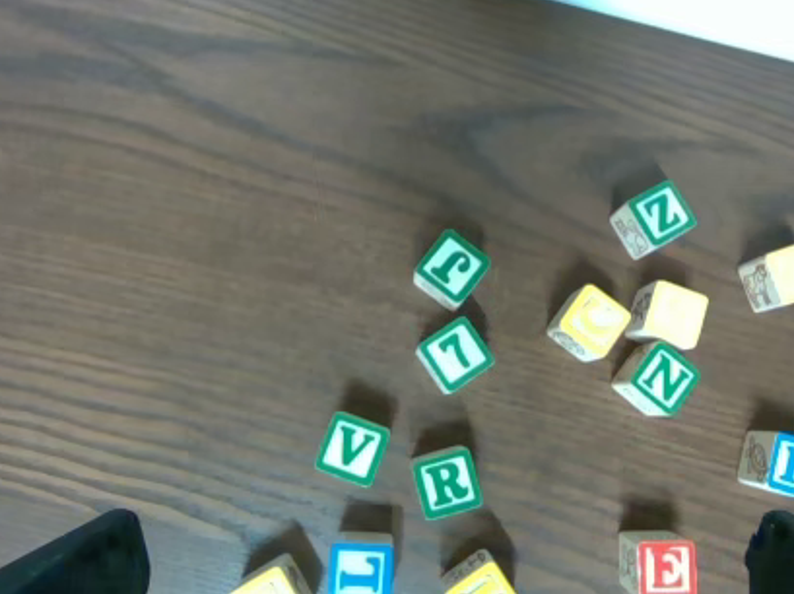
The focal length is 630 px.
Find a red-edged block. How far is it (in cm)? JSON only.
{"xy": [659, 575], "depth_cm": 32.0}
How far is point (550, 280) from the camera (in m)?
0.37
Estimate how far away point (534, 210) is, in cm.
37.5
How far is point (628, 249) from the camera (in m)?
0.37
